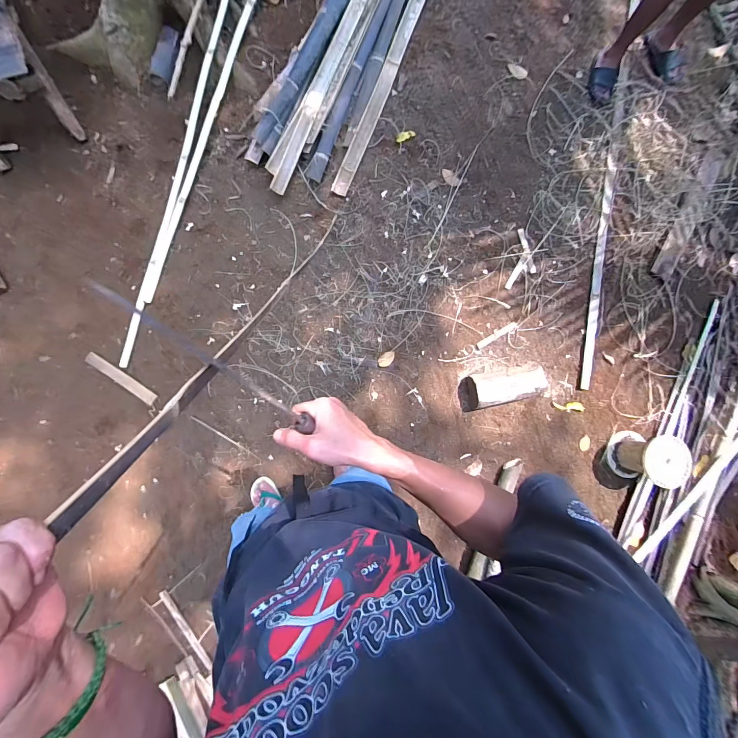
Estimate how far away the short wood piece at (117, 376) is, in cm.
145.5
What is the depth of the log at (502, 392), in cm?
147.6
